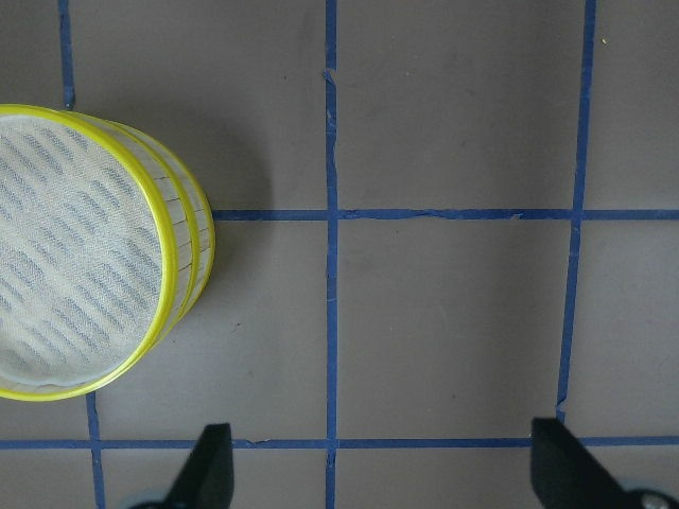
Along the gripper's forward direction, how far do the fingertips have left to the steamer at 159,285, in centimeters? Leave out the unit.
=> 23.0
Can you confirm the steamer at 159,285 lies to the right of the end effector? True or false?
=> False
